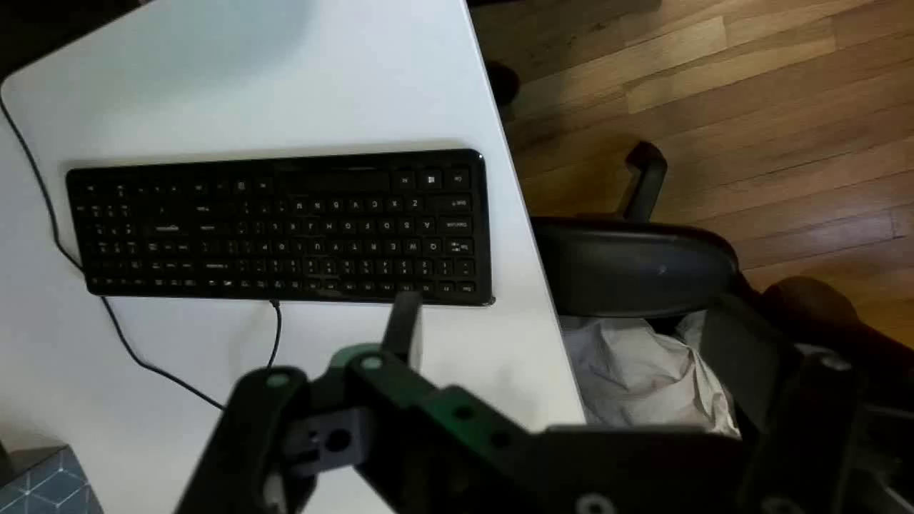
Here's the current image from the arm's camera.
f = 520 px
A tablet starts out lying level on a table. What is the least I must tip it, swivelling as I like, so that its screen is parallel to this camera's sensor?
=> 23°
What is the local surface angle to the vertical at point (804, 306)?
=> 2°
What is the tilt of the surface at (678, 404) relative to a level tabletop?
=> 14°
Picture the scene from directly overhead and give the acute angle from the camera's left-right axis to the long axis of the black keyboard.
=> 5°
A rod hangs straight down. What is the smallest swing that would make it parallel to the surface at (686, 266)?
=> 76°
